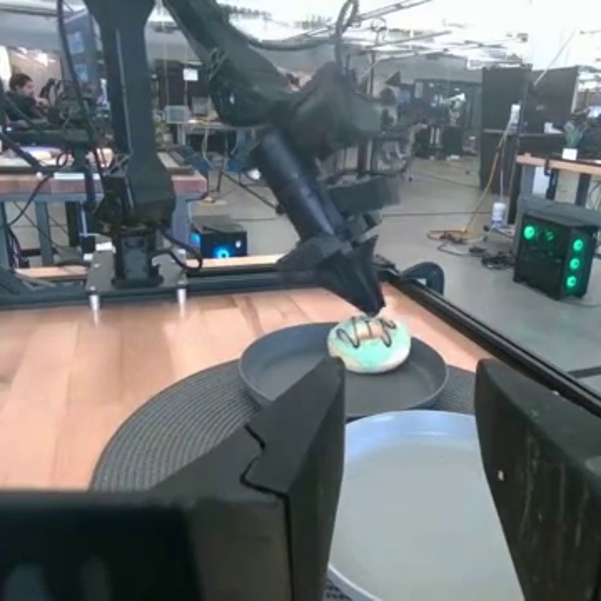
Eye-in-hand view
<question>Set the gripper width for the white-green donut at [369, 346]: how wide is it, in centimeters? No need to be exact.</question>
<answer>About 8 centimeters.</answer>
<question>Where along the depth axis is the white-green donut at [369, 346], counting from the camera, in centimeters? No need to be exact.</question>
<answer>That's 52 centimeters.</answer>
